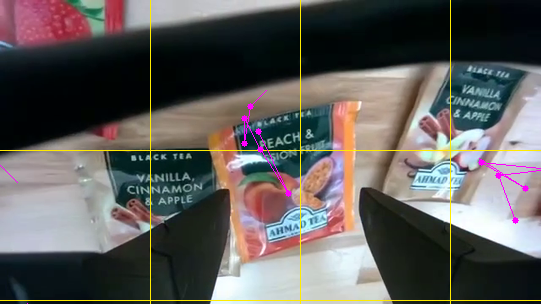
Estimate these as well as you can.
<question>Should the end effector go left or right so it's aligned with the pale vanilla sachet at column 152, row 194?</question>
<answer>Left, judging by the image.</answer>
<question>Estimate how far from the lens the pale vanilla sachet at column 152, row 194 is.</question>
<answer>Maybe 12.1 centimeters.</answer>
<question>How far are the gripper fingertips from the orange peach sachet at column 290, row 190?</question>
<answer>My estimate: 2.4 centimeters.</answer>
